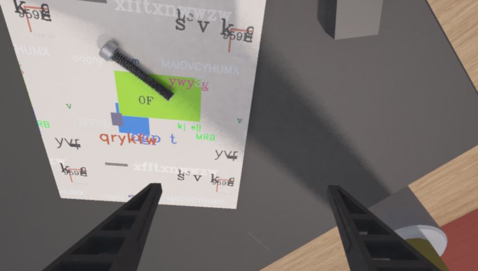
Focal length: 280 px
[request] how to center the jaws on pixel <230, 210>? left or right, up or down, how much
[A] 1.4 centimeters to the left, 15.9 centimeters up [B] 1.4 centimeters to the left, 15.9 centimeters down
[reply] [B]
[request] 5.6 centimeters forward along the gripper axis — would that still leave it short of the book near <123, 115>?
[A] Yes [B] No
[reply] [A]
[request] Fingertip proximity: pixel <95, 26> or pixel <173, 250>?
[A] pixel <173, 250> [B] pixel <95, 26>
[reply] [B]
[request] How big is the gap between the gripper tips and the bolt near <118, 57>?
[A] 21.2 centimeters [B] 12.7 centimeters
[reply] [B]
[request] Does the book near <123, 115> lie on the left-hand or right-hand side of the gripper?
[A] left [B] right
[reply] [A]
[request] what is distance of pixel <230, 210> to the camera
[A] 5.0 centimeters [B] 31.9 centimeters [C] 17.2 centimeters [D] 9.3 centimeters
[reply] [B]
